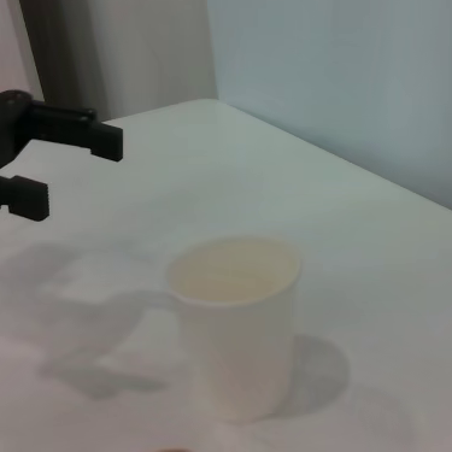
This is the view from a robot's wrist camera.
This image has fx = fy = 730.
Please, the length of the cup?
The longest measurement of the cup is around 9.9 centimetres.
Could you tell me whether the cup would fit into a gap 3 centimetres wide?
nope
